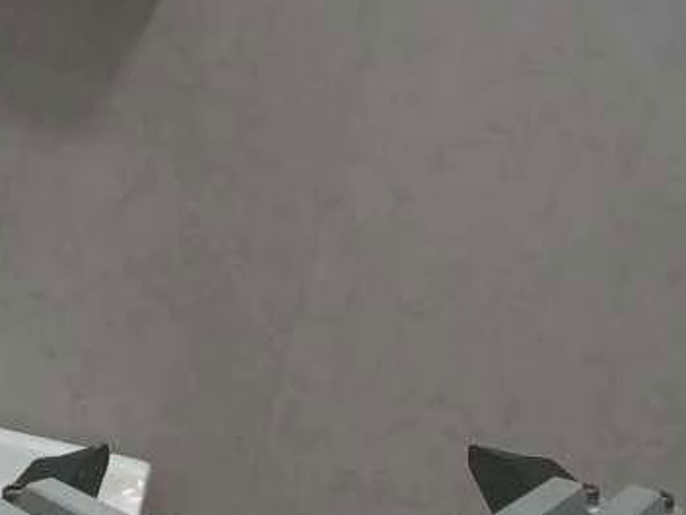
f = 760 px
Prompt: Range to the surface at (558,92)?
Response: 63.3 centimeters

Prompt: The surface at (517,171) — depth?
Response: 63.3 centimeters

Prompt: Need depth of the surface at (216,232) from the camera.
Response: 59.5 centimeters

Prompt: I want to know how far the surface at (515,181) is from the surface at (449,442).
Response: 22.1 centimeters

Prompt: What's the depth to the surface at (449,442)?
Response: 64.4 centimeters

